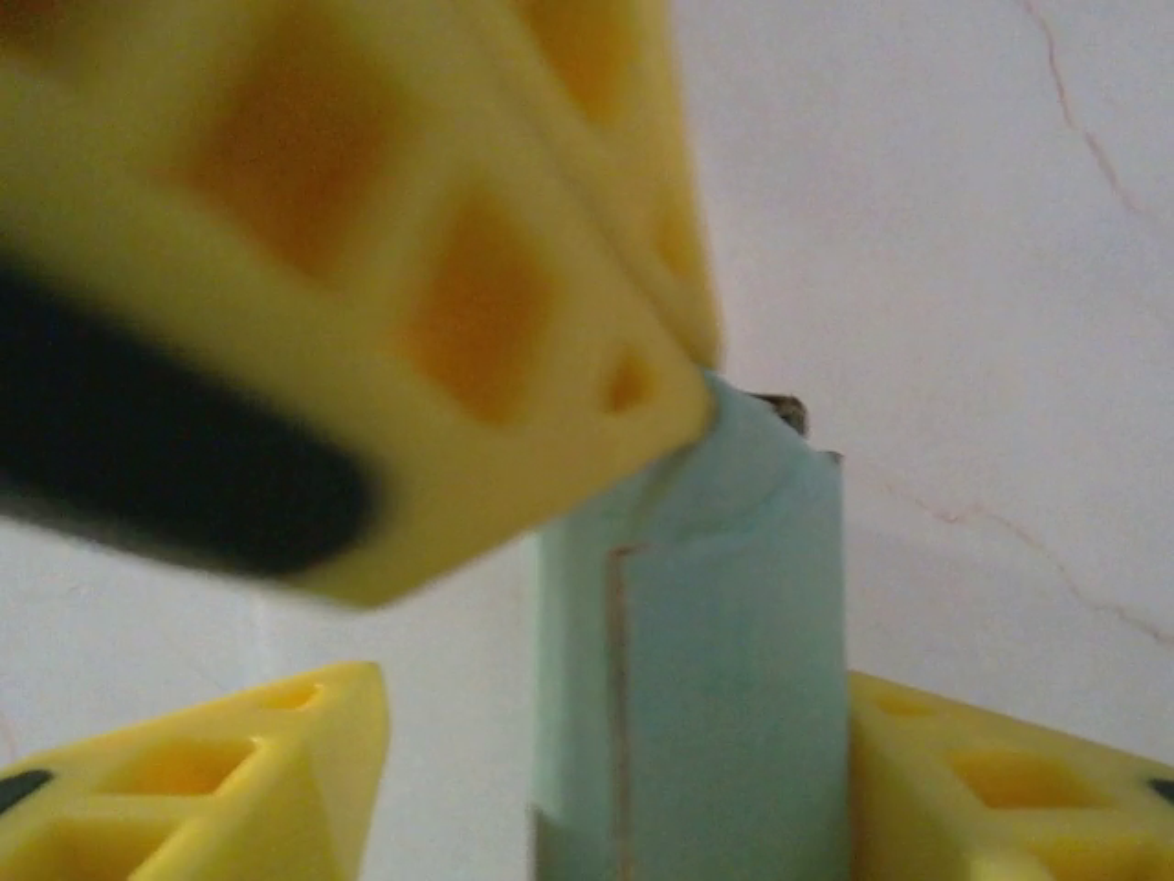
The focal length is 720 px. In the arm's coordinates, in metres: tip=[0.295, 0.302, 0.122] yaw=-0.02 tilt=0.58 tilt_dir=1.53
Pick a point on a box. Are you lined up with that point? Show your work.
Box: at (725, 680)
Going straight down, the gripper lands at: (593, 698)
Error right in the image ≈ 0.012 m
Error up in the image ≈ 0.008 m
Image right, in the arm's axes = (cos(yaw), sin(yaw)) = (cos(-0.02), sin(-0.02)) = (1.000, -0.020)
Image up, in the arm's axes = (-sin(yaw), cos(yaw)) = (0.020, 1.000)
Move = error right × image right + error up × image up = 0.012 × (1.000, -0.020) + 0.008 × (0.020, 1.000) = (0.012, 0.008) m
Goal = tip + move = (0.295, 0.302) + (0.012, 0.008) = (0.307, 0.310) m
Length of the move = √(0.012² + 0.008²) = 0.014 m
Lined up (within 0.02 m)? 0.014 < 0.02, so yes
